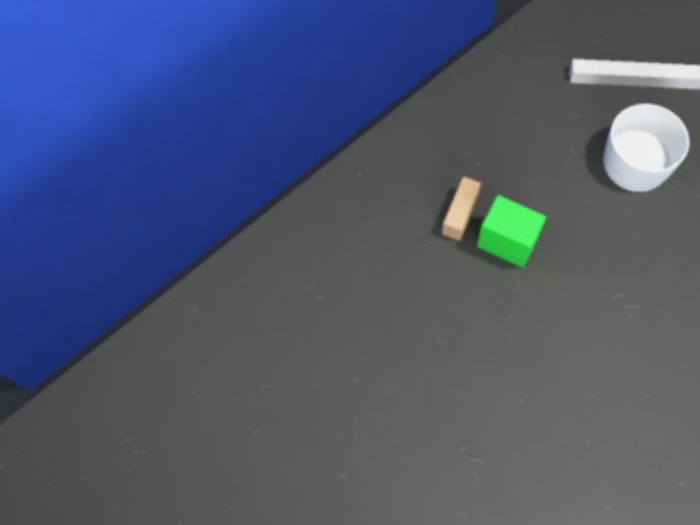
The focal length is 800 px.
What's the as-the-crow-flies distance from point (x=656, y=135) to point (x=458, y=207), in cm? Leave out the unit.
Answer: 24.3
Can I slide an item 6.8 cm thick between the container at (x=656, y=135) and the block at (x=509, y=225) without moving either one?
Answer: yes
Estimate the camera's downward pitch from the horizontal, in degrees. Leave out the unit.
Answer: 68
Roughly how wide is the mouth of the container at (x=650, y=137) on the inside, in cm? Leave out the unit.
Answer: 7.8
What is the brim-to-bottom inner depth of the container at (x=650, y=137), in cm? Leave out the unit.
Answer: 4.5
